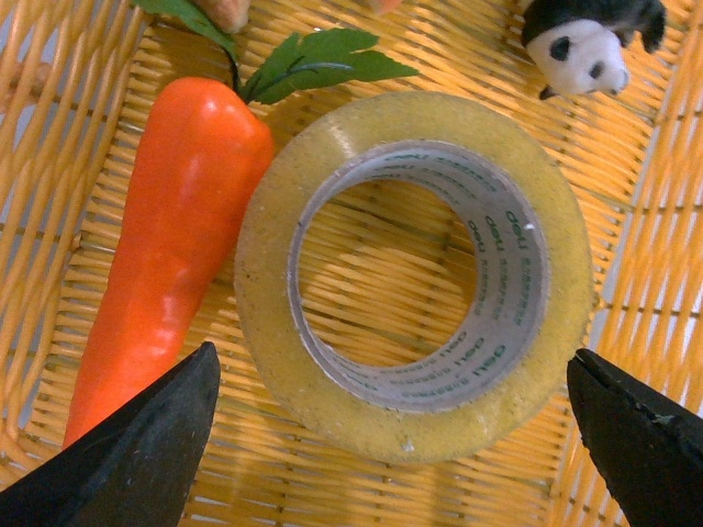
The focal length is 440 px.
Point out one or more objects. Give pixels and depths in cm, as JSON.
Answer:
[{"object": "tape", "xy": [406, 422], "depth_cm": 12.7}]

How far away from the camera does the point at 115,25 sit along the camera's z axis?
151mm

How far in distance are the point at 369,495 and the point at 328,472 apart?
0.02 meters

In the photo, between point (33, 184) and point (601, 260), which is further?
point (601, 260)

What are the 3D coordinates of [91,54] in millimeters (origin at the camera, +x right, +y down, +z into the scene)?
(-87, -73, 147)

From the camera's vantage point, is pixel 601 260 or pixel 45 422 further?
pixel 601 260

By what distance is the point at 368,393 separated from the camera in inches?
4.98

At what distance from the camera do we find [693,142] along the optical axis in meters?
0.19

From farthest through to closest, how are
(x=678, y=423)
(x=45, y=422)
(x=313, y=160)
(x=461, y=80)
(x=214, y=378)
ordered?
(x=461, y=80), (x=45, y=422), (x=313, y=160), (x=214, y=378), (x=678, y=423)

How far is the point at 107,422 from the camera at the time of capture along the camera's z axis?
7.3 centimetres

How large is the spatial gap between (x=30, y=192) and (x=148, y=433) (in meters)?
0.11

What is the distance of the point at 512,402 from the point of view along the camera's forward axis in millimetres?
132

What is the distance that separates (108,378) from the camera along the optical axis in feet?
0.45

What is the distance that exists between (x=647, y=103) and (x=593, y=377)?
0.17 meters

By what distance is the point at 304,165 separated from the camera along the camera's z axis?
0.12 metres

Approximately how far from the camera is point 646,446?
7.7 centimetres

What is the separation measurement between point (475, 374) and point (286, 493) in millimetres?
92

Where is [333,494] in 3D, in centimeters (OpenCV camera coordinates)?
(-0.7, 9.2, 17.7)
